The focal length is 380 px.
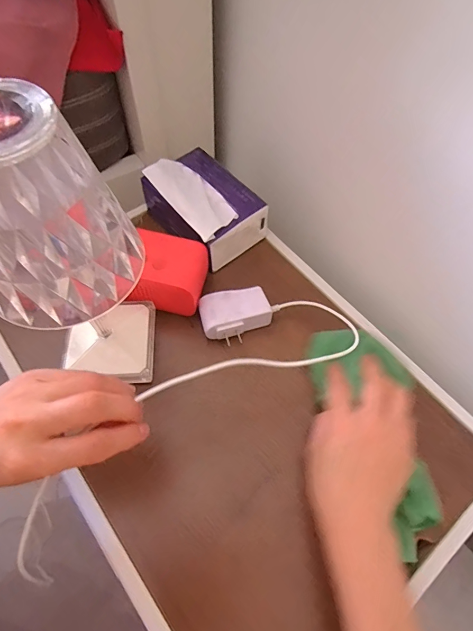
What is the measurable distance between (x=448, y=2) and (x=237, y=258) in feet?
1.471

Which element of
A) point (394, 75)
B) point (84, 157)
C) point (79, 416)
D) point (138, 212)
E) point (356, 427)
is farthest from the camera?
point (394, 75)

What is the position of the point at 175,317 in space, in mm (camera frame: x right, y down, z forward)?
(-68, 3, 425)

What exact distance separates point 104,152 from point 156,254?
23.9 centimetres

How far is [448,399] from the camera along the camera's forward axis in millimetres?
407

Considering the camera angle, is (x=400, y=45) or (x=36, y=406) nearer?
(x=36, y=406)

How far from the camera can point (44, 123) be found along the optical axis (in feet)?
0.591

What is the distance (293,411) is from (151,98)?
42.6 centimetres

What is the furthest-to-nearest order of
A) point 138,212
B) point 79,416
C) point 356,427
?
point 138,212, point 356,427, point 79,416

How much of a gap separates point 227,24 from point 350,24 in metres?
0.167

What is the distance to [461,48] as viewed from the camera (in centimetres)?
57.4

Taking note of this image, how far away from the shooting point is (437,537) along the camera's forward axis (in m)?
0.332

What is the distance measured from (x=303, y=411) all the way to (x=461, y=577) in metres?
0.415

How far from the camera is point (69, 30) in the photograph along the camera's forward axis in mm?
399

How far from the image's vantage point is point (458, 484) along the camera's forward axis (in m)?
0.355

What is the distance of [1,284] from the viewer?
0.224 m

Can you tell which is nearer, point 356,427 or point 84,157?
point 84,157

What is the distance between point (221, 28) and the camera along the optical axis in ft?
1.588

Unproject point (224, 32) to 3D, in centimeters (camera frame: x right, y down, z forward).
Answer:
(-1.5, -36.4, 49.2)

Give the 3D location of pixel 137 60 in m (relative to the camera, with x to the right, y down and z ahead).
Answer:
(-0.114, -0.293, 0.441)

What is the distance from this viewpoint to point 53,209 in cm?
20.0

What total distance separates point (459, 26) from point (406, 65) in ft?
0.256
